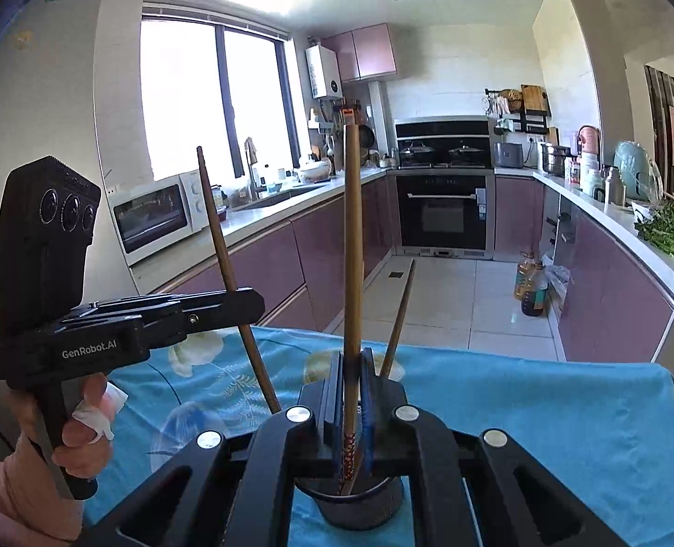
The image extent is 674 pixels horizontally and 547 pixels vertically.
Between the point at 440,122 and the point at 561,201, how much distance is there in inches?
58.13

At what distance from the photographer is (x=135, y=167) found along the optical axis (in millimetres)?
1032

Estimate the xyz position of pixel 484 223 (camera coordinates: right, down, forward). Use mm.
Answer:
(1201, -422, 2108)

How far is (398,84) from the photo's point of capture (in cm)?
236.7

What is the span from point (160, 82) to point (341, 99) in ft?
5.86

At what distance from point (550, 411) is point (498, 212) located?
7.106 ft

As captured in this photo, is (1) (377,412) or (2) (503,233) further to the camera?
(2) (503,233)

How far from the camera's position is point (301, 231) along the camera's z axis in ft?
4.32

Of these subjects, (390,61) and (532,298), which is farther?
(390,61)

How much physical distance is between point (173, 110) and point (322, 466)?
1.81 m

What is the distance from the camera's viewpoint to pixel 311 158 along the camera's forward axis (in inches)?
89.29

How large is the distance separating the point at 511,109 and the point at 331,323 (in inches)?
95.63

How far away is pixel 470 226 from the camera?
217.7 cm

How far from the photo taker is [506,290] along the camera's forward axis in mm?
1773

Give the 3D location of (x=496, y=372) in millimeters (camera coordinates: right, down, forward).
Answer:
(197, 120, 298)

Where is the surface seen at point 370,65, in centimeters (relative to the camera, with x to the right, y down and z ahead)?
(28.9, -196.0, 215.6)

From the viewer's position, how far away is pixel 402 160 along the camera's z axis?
2.38 metres

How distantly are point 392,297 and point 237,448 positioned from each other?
1931 millimetres

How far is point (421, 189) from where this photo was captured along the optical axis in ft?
7.36

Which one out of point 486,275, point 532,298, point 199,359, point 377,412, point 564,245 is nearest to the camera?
point 377,412

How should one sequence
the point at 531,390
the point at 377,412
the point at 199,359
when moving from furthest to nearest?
the point at 199,359 > the point at 531,390 > the point at 377,412

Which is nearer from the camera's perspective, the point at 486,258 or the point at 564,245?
the point at 564,245

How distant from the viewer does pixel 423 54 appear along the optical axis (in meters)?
2.10
